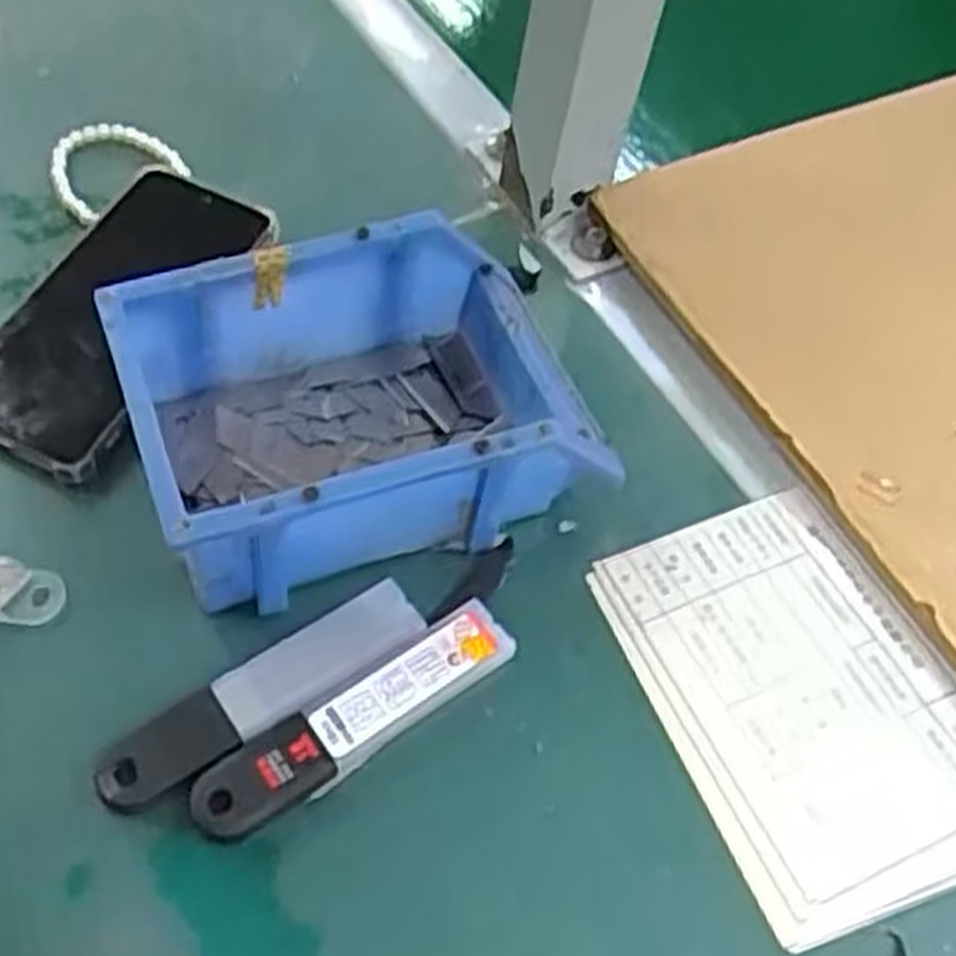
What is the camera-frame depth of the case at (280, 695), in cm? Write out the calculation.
Edge pixels: (97, 793), (411, 603)
True size parallel to the image plane ≈ 13.2 cm
Size in the image = √((411 - 97)² + (793 - 603)²) = 367 px
Focal length ≈ 1110 px
Distance from the camera = focal length · true size / size in the image = 1110 · 13.2 / 367 = 39.9 cm
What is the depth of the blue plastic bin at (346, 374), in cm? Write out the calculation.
Edge pixels: (146, 481), (557, 357)
True size parallel to the image plane ≈ 16.8 cm
Size in the image = √((557 - 146)² + (481 - 357)²) = 429 px
Distance from the camera = focal length · true size / size in the image = 1110 · 16.8 / 429 = 43.5 cm
